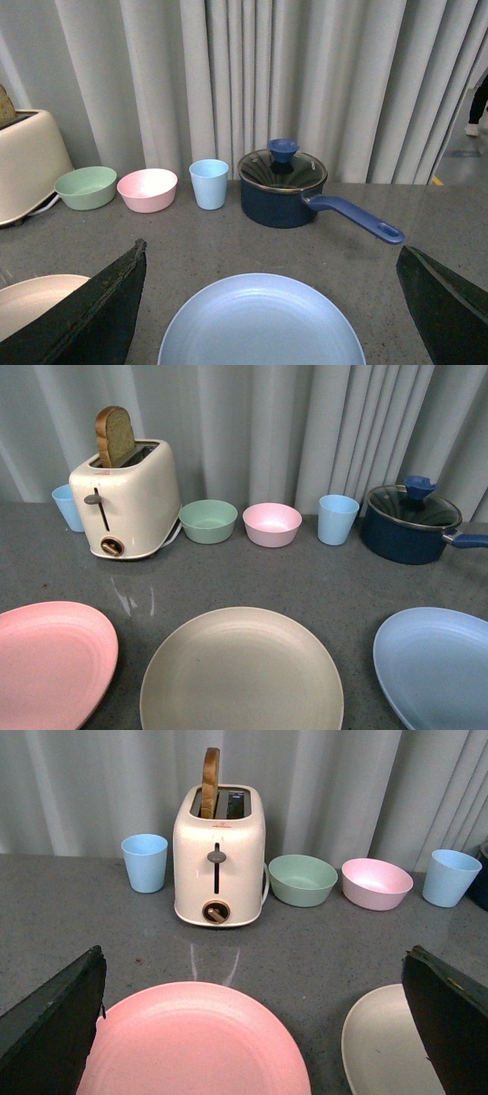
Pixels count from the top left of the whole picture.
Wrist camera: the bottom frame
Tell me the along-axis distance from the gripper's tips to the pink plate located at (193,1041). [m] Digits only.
0.181
